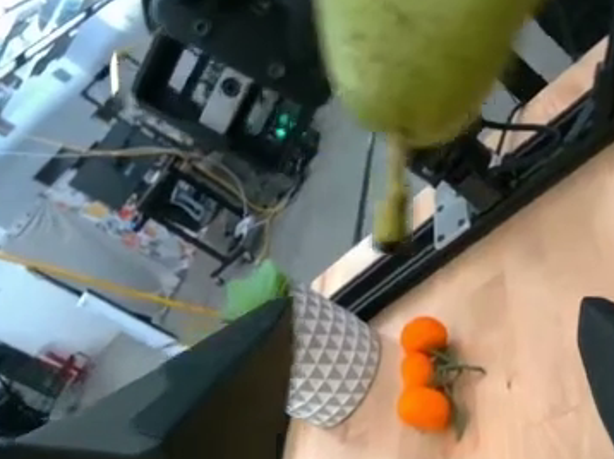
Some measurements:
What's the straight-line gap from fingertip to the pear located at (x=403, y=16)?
The pear located at (x=403, y=16) is 2.3 inches away.

